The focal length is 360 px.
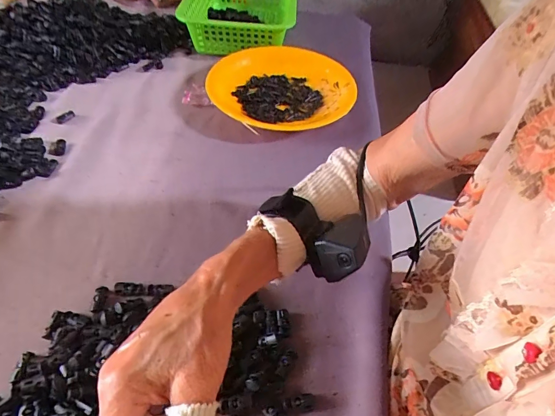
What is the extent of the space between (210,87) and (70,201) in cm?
27.9

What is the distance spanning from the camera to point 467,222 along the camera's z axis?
272 millimetres

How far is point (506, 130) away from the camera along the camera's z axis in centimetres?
22.6

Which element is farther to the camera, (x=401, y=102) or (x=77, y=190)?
(x=401, y=102)

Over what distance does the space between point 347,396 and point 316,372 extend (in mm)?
35

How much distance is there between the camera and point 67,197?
0.475 m

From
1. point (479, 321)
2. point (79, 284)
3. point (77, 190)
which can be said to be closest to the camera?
point (479, 321)

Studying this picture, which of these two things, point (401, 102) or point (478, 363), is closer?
point (478, 363)

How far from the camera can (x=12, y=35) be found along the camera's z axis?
2.147ft

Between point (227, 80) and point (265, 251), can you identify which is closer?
point (265, 251)

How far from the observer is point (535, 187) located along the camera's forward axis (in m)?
0.204

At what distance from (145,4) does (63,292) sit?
25.53 inches

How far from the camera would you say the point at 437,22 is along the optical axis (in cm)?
163.0

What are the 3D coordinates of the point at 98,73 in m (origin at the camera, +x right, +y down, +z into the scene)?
(-0.322, -0.243, 0.654)

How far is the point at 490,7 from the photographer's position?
47.53 inches

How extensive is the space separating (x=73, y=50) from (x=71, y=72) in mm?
43

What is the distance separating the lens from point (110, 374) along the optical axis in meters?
0.191

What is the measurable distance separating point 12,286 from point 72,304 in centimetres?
7.5

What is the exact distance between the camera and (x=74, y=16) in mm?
662

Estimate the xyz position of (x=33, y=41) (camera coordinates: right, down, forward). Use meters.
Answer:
(-0.431, -0.294, 0.640)

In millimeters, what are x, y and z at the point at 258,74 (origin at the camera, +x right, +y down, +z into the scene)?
(-34, -246, 667)

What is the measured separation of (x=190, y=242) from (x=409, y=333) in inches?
10.25

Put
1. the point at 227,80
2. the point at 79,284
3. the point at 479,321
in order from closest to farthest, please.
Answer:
the point at 479,321 → the point at 79,284 → the point at 227,80
